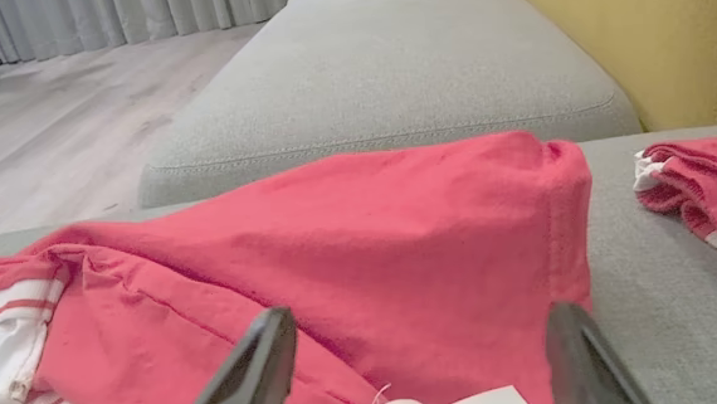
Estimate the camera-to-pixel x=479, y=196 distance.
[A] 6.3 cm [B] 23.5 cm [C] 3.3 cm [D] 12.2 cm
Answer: B
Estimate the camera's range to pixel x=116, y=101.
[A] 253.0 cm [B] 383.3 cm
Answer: A
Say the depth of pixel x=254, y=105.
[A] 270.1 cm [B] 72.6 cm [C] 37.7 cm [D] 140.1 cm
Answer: B
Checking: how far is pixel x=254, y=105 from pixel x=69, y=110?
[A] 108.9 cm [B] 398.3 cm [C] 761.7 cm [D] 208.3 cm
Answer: D
